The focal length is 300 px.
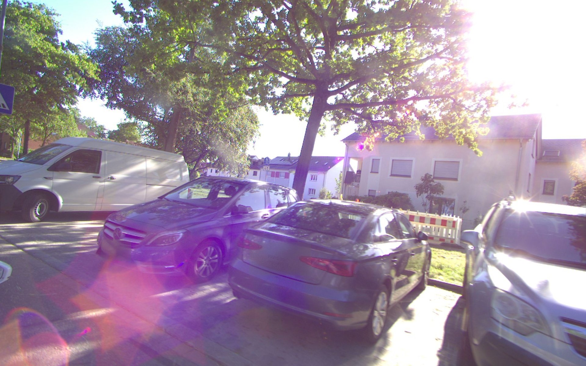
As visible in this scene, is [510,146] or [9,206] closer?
[9,206]

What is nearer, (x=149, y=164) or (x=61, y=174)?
(x=61, y=174)

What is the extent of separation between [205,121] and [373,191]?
53.0 feet

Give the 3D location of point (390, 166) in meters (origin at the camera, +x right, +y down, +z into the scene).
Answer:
(8.78, -2.15, 27.39)

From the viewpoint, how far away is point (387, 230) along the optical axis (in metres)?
3.74

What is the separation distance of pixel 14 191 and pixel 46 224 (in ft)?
2.92

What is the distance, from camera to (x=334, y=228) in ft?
10.8

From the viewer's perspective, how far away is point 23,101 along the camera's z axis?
49.1 feet

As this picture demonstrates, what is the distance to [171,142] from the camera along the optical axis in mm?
25637

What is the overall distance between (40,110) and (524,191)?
31863 mm

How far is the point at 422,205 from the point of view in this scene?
2528 cm

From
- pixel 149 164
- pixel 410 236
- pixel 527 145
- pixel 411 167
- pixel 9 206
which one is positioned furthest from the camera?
pixel 411 167

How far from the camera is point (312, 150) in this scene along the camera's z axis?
32.3ft

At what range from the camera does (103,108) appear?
22991 millimetres

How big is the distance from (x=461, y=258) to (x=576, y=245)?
18.2ft

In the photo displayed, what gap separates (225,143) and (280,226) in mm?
23372

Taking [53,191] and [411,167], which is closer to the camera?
[53,191]

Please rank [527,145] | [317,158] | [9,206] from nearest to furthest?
[9,206]
[527,145]
[317,158]

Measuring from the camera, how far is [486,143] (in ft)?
73.9

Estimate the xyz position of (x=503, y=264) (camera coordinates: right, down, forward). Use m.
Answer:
(1.90, 0.64, 2.73)

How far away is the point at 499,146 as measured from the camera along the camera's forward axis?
72.1ft

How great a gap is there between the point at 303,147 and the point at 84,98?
19.8 meters

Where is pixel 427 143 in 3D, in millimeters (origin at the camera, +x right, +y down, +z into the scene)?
(11238, -3905, 25358)
